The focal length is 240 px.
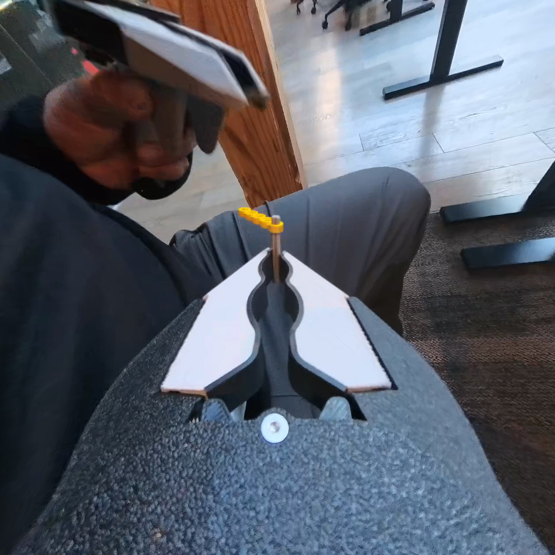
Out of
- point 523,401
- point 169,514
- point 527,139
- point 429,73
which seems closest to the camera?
point 169,514

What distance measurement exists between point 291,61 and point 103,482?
3.014m

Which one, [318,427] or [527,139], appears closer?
[318,427]

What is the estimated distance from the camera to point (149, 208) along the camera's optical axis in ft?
4.942

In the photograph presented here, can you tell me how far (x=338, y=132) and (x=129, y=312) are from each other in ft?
5.034

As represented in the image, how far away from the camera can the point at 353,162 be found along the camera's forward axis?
3.803 feet

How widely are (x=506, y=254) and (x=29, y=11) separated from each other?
369.8 cm

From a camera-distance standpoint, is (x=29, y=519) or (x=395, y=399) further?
(x=29, y=519)

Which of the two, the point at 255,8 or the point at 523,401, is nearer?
the point at 255,8

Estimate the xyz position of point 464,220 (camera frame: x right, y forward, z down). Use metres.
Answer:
(0.623, 0.790, -0.190)

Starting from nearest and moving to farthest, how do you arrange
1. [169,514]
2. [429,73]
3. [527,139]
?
[169,514] < [527,139] < [429,73]

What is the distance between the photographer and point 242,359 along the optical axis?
0.071 m

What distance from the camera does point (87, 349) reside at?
0.441ft

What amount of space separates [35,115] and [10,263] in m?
0.119

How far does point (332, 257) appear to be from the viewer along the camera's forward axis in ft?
0.888

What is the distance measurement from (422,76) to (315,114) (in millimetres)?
642

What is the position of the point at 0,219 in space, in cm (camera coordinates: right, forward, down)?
(-14.5, 12.3, -3.0)

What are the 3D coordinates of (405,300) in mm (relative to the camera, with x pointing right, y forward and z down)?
(400, 738, 73)

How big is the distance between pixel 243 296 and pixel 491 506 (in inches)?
3.26

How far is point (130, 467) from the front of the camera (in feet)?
0.149

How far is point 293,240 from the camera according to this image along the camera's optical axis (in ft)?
0.911

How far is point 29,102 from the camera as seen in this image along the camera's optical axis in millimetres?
166

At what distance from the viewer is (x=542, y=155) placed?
86.8 cm
